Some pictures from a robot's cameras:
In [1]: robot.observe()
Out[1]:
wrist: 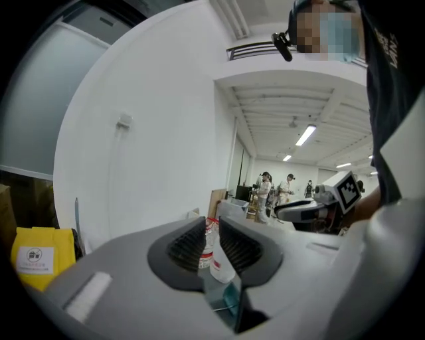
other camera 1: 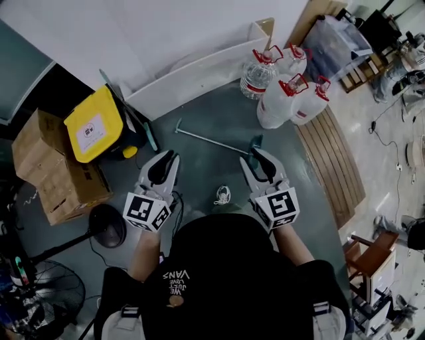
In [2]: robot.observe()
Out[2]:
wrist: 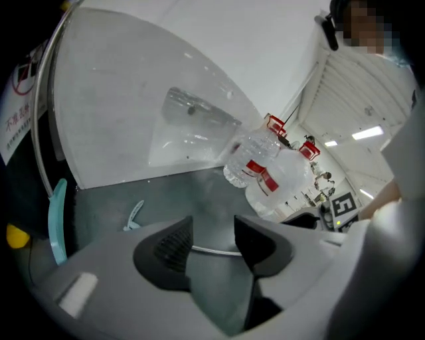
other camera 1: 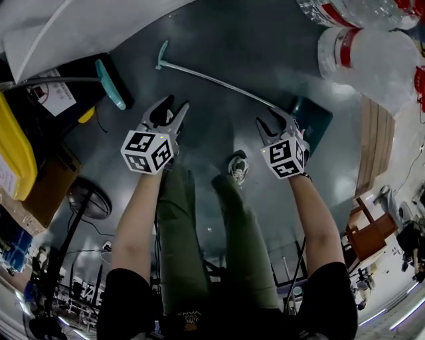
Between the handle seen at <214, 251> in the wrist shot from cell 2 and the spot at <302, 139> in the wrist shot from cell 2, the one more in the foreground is the handle seen at <214, 251> in the wrist shot from cell 2.
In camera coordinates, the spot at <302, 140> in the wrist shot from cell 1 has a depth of 218 cm.
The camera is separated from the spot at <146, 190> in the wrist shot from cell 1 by 69 cm.
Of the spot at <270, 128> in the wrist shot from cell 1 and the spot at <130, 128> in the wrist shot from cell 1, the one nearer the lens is the spot at <130, 128> in the wrist shot from cell 1.
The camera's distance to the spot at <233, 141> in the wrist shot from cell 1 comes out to 220 cm.
